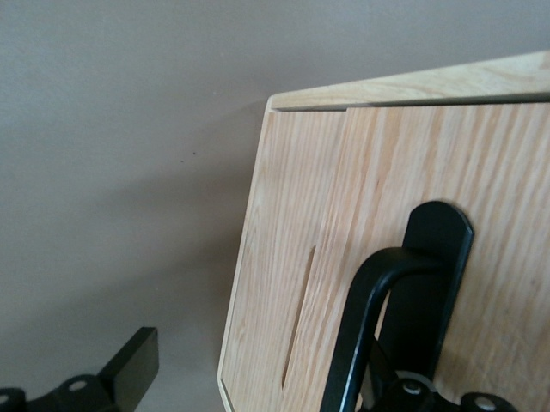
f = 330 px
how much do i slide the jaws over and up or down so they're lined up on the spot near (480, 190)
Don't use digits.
Nine centimetres to the right, seven centimetres up
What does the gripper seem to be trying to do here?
Grasp the handle
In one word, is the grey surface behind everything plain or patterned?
Plain
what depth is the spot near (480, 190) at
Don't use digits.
Twelve centimetres
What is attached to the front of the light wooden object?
A black handle is attached to the front of the wooden object.
